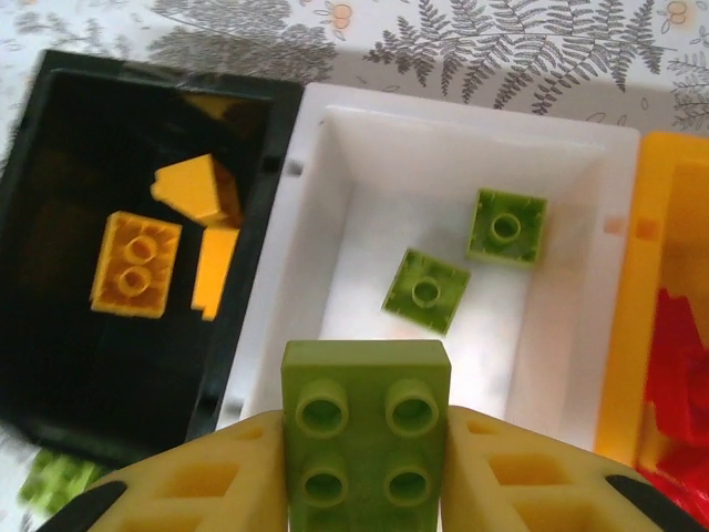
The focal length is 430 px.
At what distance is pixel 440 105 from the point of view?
15.6cm

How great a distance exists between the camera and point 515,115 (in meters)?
0.15

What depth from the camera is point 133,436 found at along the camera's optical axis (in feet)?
0.65

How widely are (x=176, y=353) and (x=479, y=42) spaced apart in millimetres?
240

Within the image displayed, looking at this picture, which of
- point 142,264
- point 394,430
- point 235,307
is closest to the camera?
point 394,430

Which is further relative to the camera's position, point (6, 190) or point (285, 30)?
point (285, 30)

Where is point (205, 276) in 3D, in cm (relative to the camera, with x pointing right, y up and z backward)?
(-7.2, -0.5, -20.5)

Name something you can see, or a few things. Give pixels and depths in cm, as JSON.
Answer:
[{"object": "green lego", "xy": [366, 427], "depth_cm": 8.2}, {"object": "white bin", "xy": [332, 222], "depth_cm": 20.5}, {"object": "orange bin", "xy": [665, 222], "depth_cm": 13.8}]

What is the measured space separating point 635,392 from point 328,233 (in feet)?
0.44

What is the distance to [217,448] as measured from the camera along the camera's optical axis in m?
0.07

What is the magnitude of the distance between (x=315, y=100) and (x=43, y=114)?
11.8 centimetres

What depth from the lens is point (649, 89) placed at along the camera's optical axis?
0.22m

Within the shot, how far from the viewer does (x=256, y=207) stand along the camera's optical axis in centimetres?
15.9

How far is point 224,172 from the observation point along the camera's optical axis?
0.23 meters

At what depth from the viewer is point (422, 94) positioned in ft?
0.79

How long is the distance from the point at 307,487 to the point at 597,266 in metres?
0.11

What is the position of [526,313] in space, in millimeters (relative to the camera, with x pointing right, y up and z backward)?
(82, -23, -208)

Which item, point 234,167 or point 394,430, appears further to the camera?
point 234,167
